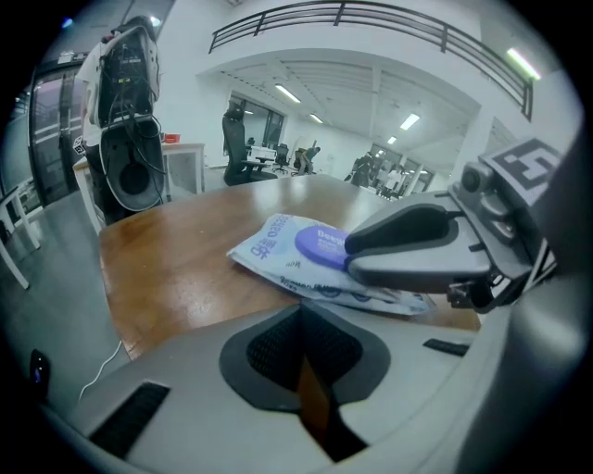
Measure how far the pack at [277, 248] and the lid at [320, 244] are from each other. ~0.040 m
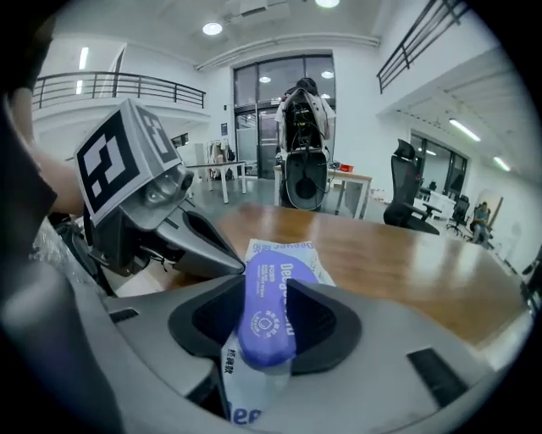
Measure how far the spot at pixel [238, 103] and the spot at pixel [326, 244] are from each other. ~5.227 m
